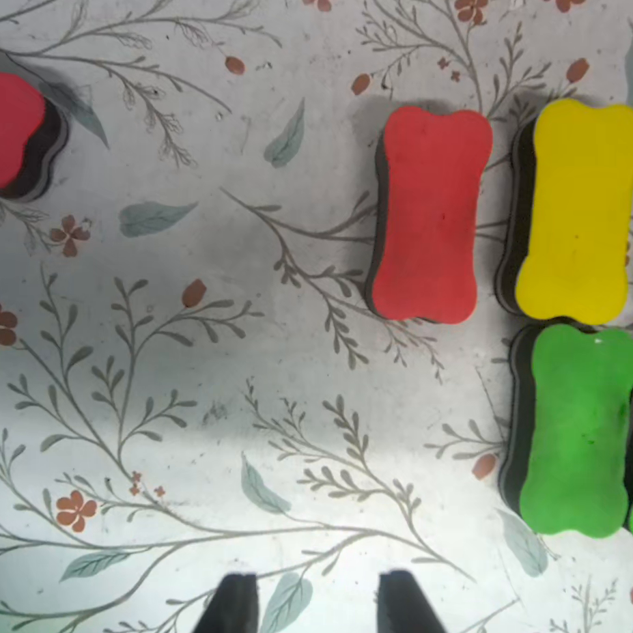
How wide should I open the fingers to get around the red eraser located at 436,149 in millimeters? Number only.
33

